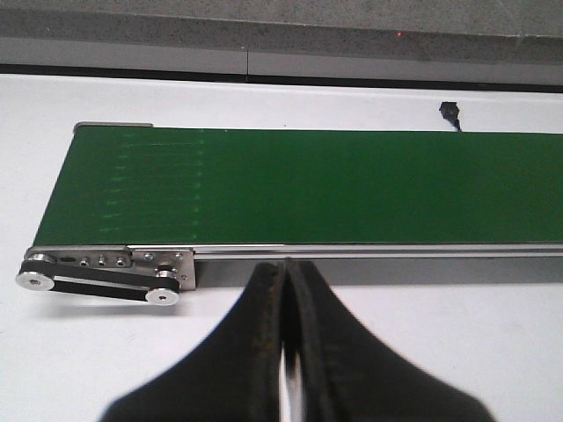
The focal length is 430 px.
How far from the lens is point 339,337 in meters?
0.079

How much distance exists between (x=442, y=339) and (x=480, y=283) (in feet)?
0.264

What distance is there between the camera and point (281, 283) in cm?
10.6

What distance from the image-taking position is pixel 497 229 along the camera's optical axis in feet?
1.288

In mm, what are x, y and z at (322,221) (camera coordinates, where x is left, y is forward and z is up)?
(-36, 385, -26)

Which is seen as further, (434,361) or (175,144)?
(175,144)

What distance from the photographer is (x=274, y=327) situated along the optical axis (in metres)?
0.084

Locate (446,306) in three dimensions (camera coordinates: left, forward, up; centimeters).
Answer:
(-15.8, 41.7, -11.0)

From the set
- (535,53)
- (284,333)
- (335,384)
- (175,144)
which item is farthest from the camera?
(535,53)

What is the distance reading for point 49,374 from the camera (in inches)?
13.74

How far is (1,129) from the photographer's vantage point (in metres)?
0.527

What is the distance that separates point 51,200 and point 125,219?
69 millimetres

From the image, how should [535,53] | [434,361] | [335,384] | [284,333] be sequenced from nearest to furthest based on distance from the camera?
[335,384]
[284,333]
[434,361]
[535,53]

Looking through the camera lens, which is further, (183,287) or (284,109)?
(284,109)

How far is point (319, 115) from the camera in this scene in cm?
59.5

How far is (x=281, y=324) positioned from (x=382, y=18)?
57.3cm

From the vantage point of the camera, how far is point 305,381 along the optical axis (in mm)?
73

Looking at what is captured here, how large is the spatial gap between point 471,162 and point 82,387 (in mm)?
414

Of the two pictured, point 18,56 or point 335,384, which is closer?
point 335,384

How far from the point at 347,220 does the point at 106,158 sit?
23.5 centimetres

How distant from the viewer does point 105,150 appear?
1.387 feet

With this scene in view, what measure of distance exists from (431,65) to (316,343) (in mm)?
628

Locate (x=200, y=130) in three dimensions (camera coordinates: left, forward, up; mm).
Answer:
(86, 453, 64)
